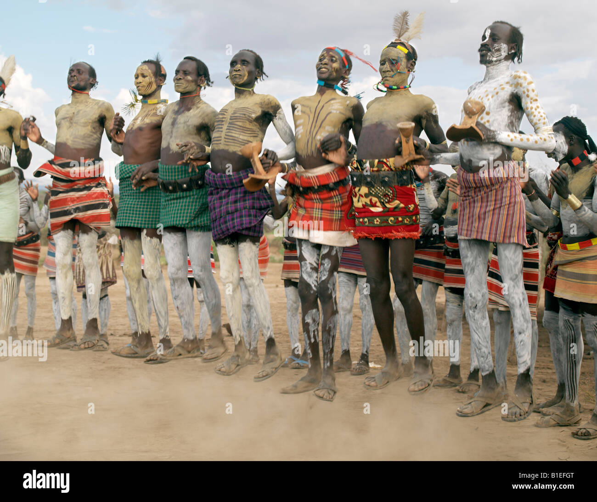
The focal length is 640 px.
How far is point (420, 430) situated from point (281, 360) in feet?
5.64

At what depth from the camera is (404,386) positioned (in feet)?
16.0

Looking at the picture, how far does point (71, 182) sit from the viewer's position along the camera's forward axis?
6430 mm

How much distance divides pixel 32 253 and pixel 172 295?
2.42 metres

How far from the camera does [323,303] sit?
493cm

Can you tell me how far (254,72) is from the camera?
18.6ft

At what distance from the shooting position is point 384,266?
4906 millimetres

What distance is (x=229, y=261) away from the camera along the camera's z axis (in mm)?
5629

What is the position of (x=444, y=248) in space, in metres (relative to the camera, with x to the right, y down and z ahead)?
(1.29, -0.02, 5.61)

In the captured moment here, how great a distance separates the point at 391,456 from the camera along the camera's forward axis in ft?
12.1

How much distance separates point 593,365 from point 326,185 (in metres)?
3.95

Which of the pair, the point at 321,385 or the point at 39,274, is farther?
the point at 39,274

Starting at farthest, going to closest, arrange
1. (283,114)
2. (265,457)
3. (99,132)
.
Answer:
(99,132), (283,114), (265,457)

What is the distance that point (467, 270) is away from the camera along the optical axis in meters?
4.61

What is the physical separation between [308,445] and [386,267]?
1.65m

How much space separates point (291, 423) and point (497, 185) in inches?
85.6

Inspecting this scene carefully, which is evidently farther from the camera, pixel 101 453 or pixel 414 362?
pixel 414 362

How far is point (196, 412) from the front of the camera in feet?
14.4

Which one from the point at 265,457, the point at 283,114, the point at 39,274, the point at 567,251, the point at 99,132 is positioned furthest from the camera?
the point at 39,274

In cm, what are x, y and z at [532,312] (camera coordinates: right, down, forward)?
(184, 49, 501)

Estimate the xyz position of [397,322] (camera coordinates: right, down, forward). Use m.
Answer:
(0.89, 0.64, 5.74)

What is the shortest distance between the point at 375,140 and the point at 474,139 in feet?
2.52
